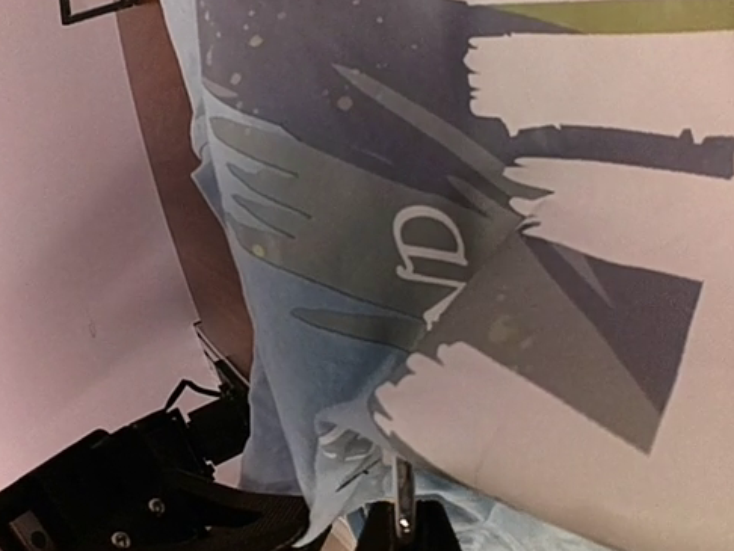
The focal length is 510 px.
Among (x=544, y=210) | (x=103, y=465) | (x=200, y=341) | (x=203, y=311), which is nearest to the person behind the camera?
(x=544, y=210)

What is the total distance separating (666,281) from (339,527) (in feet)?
1.37

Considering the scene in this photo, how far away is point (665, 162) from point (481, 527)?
13.9 centimetres

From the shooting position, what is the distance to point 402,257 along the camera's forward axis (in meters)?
0.11

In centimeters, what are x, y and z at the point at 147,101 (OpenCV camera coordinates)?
(-22.5, -17.2, 46.7)

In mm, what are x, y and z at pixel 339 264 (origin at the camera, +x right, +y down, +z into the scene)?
(-6, -2, 114)

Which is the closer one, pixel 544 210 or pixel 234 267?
pixel 544 210

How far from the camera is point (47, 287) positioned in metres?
0.55

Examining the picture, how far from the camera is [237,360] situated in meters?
0.50

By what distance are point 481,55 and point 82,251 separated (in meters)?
0.60

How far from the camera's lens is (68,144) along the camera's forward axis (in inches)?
21.05

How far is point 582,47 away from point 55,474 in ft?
0.63

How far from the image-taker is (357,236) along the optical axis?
0.11 m

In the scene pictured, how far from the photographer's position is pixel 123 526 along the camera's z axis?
0.14m

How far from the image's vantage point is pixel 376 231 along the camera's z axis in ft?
0.37

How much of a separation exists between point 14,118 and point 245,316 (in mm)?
412

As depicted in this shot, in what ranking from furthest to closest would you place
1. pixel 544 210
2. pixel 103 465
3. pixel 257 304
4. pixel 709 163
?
pixel 103 465, pixel 257 304, pixel 544 210, pixel 709 163

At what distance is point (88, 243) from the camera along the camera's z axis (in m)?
0.57

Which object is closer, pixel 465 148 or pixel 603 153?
pixel 603 153

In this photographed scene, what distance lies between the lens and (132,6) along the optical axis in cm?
39.5

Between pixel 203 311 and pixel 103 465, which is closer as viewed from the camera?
pixel 103 465

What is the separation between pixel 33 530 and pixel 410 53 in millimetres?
176

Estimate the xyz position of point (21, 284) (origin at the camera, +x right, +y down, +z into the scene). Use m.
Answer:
(-0.427, 0.016, 0.536)
